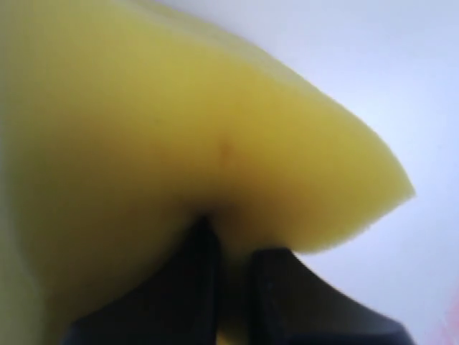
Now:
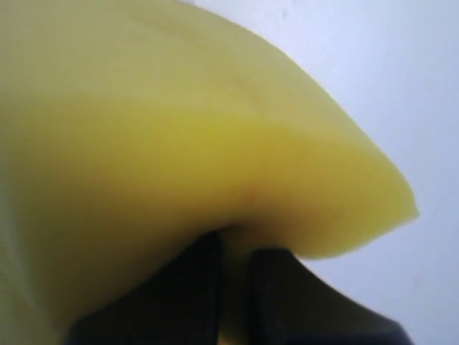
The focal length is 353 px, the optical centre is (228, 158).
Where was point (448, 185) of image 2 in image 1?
out of view
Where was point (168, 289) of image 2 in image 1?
on the gripper
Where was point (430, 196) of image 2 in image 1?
out of view
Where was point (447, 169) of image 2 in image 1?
out of view
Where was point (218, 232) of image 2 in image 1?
on the gripper
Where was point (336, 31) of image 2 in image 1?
out of view
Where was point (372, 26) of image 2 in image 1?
out of view
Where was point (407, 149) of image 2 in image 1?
out of view
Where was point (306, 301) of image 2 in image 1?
on the gripper
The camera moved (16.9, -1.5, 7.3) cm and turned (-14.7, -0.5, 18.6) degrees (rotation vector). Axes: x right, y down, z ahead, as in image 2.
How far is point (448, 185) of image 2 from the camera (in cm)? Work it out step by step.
Same point in image 1: out of view, so can't triangulate
Depth by eye ≈ 18.9 cm
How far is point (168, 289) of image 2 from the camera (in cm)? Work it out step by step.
Same point in image 1: it moves with the camera, so can't triangulate
Depth by eye ≈ 7.0 cm
